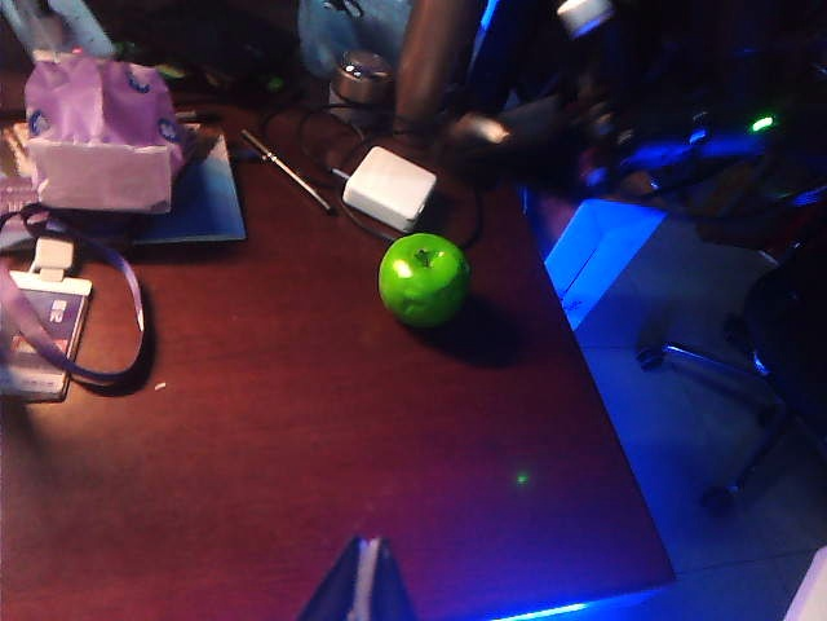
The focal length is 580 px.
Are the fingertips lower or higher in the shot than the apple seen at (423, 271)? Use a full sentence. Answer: The fingertips are lower in the shot.
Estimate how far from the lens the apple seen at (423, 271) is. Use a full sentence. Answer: Relative to the camera, the apple seen at (423, 271) sits at a depth of 49.4 centimeters.
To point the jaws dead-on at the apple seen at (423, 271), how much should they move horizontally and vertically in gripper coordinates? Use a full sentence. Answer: The alignment correction needed for the apple seen at (423, 271) in the gripper's frame is 0.4 centimeters to the right and 13.0 centimeters down.
